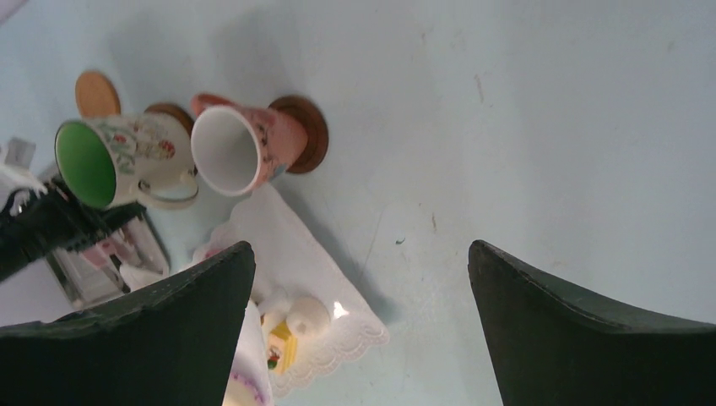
Question: If the wrist camera rolled 180 degrees about its lens axis, on which side of the pink mug at (249,127) would the green-inside mug at (122,154) appear, left or right?
(a) left
(b) right
Answer: (b)

Question: To correct an aim that landed on the green-inside mug at (122,154) when the pink mug at (249,127) was the target, which way in the image should it move, left or right?
(a) right
(b) left
Answer: (a)

